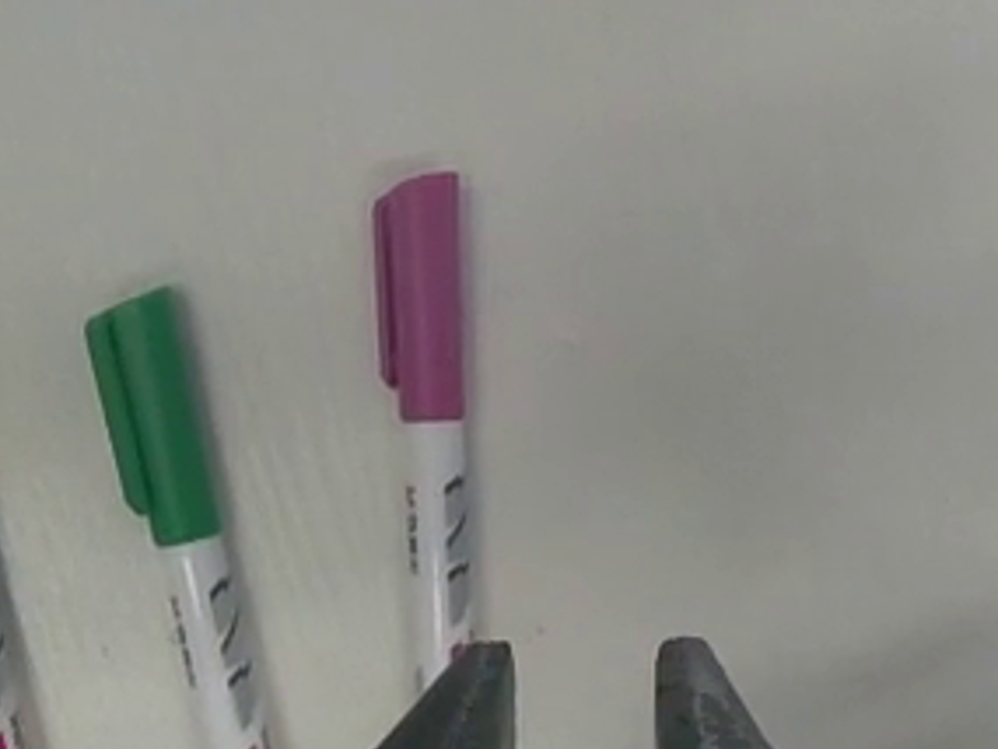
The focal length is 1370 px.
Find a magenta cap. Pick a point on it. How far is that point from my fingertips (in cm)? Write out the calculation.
Where the fingertips would meet: pixel (586, 668), depth: about 14.8 cm
Magenta cap: pixel (421, 215), depth: about 22.6 cm
Forward = object depth - fingertip depth = 22.6 - 14.8 = 7.8 cm
Right of the fingertips: about -3.2 cm
Down from the fingertips: about -6.2 cm
Total distance = sqrt(forward^2 + right^2 + down^2) = sqrt(7.8^2 + (-3.2)^2 + (-6.2)^2) = 10.5 cm
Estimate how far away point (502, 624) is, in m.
0.239
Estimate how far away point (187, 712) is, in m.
0.225
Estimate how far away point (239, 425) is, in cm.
22.7
